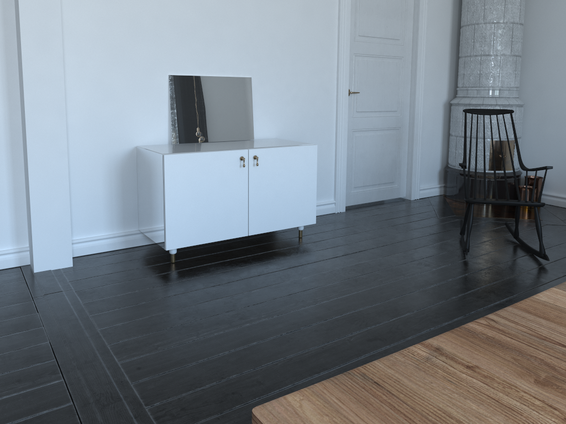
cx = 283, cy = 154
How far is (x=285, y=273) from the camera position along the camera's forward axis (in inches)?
120

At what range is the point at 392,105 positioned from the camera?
195 inches

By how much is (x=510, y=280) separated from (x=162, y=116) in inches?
101

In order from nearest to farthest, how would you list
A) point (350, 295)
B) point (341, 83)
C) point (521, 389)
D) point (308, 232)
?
point (521, 389) < point (350, 295) < point (308, 232) < point (341, 83)

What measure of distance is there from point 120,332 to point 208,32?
2.26 m

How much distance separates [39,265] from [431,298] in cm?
235

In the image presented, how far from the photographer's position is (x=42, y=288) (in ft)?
9.06

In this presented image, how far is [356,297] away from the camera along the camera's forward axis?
269 centimetres

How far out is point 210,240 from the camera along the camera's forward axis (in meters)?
3.26

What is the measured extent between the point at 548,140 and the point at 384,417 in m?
5.10

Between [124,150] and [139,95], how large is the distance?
1.31 feet

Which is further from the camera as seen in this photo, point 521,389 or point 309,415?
point 521,389

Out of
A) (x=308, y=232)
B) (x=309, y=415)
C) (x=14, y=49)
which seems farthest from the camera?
(x=308, y=232)

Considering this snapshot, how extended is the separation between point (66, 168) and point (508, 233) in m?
3.35

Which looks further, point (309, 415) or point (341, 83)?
point (341, 83)

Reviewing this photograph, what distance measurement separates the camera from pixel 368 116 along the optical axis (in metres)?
4.78

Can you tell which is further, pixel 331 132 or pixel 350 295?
pixel 331 132

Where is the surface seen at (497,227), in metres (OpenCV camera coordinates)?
(1.82, 0.63, 4.12)

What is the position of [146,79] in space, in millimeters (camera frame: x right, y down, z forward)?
(-968, -528, 3457)

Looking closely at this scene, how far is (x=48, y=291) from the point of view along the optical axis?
272 cm

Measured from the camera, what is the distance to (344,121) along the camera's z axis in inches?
177

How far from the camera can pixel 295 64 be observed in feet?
13.6

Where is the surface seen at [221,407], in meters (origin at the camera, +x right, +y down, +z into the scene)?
(-0.22, 0.91, 1.75)
